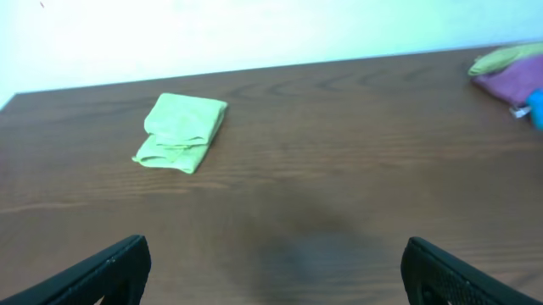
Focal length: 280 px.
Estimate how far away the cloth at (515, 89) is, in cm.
55.3
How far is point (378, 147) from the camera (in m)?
0.470
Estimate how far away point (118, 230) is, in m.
0.389
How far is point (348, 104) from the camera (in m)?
0.554
